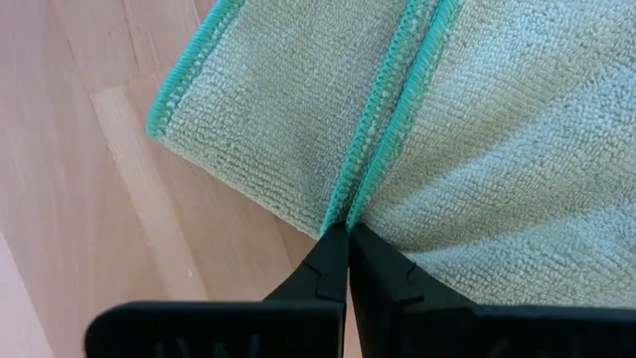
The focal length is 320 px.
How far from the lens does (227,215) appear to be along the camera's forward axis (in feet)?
0.37

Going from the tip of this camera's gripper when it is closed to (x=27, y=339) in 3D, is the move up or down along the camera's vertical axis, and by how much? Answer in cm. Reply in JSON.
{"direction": "down", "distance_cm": 3.6}

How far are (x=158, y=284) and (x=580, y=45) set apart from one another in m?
0.16

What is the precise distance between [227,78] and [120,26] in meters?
0.04

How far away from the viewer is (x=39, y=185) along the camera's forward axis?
0.11 metres

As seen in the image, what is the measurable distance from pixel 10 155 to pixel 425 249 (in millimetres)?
144

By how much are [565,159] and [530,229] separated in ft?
0.08

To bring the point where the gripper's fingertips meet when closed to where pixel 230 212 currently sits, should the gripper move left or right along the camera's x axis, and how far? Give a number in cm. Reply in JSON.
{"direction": "left", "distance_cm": 4.2}

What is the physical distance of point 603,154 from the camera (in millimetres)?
95

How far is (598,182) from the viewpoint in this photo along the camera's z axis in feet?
0.32

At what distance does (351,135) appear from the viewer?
4.03 inches

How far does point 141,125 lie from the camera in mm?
110

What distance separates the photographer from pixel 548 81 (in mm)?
98

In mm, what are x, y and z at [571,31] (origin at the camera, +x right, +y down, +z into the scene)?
(76, -46, 96)

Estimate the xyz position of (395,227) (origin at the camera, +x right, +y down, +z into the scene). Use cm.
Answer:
(2.3, 1.4, 10.0)

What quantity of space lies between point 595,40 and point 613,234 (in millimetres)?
59

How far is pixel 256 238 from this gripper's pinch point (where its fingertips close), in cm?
3.2

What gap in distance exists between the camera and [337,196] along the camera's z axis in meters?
0.10

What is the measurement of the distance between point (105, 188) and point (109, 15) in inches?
2.33

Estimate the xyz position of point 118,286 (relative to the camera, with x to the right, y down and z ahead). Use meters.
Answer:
(-0.071, 0.037, 0.112)

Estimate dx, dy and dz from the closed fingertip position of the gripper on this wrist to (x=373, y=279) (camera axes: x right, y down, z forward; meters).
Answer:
(0.002, 0.003, -0.038)

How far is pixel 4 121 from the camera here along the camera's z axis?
0.360 ft
